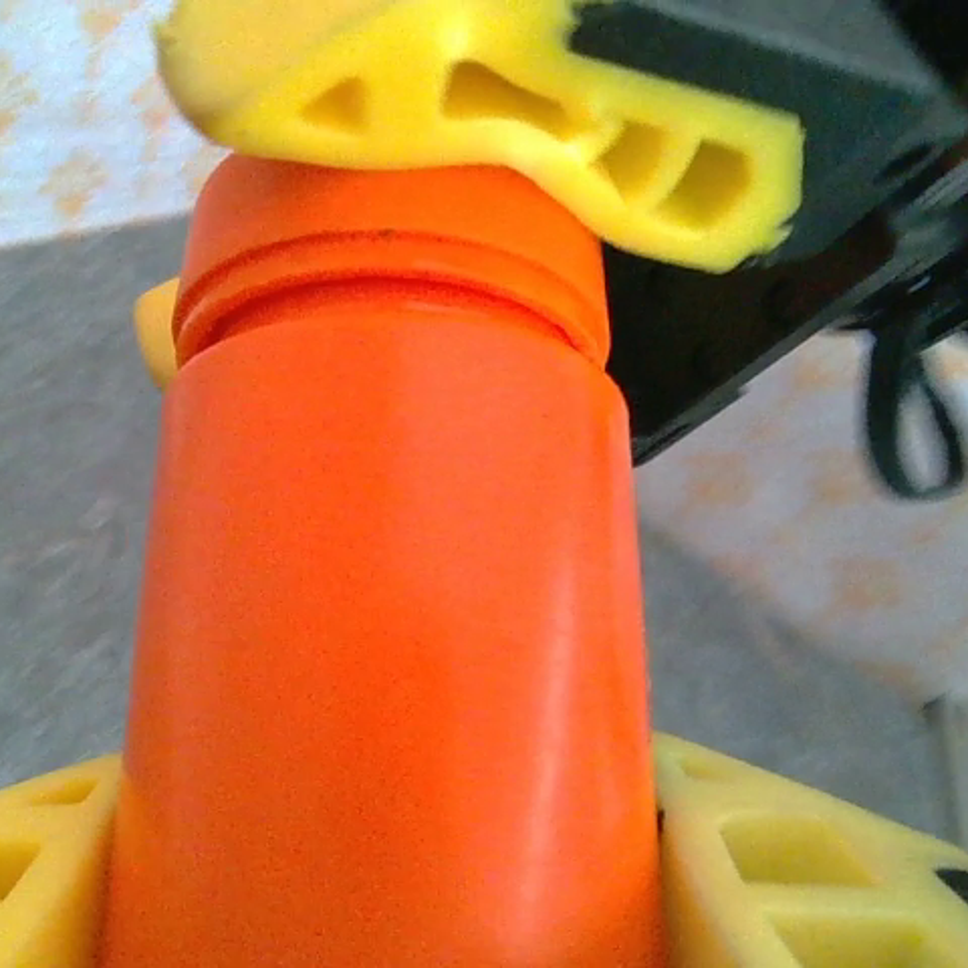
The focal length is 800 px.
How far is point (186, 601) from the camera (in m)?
0.069
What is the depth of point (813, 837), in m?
0.068
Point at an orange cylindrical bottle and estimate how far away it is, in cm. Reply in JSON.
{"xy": [390, 767], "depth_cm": 6.0}
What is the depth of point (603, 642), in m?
0.068
